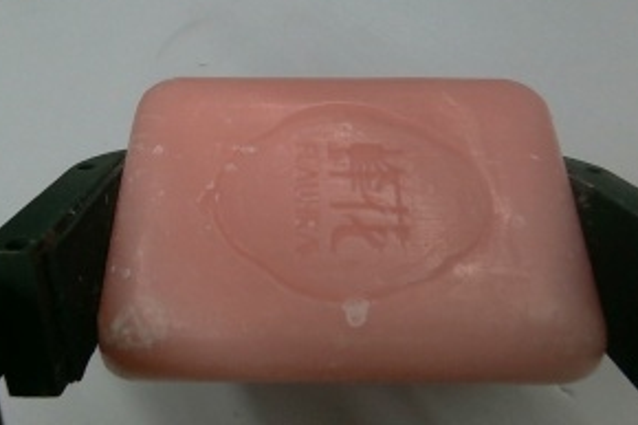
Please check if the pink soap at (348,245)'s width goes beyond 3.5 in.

No.

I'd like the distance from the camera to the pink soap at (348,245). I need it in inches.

2.8 in.

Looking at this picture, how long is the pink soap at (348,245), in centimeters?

7.4 cm.

